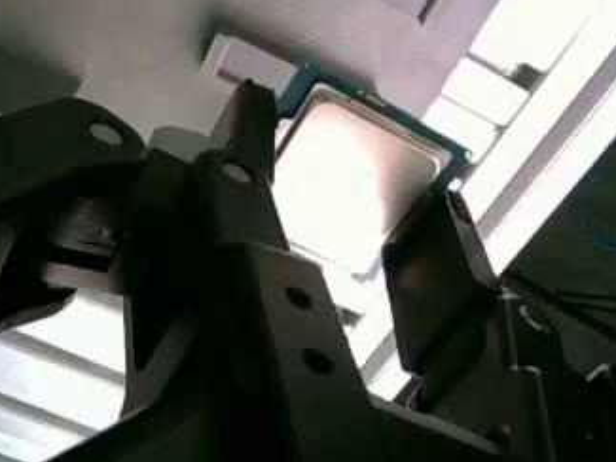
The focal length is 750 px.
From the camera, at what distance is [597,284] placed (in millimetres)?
1362

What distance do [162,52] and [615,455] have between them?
19.3 cm

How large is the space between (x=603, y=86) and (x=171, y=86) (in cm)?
14.7

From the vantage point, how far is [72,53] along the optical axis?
0.24m

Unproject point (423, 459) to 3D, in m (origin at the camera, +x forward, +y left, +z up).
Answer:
(0.083, -0.013, -0.025)

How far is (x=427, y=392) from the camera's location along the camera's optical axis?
0.13 meters

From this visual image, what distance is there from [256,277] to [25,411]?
29.9 cm

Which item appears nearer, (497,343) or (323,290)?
(323,290)

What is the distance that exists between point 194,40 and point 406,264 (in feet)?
0.41

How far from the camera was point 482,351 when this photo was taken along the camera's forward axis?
12.0 centimetres

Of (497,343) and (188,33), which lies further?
(188,33)

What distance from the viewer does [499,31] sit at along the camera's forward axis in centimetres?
24.6

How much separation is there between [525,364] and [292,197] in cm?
5.9

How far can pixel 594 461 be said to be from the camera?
0.09m

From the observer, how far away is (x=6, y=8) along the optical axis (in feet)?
0.77

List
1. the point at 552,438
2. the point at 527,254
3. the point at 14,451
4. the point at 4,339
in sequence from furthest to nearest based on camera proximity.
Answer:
the point at 527,254 > the point at 14,451 > the point at 4,339 > the point at 552,438

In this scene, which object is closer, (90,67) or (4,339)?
(90,67)

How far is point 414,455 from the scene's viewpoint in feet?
0.27

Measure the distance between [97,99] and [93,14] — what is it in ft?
0.10

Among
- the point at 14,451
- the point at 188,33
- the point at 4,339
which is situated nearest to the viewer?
the point at 188,33

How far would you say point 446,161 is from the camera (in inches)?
5.69

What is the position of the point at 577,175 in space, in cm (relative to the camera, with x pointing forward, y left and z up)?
(27.5, -9.8, 2.0)

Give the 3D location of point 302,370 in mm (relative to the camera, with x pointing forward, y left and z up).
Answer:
(77, 1, -14)
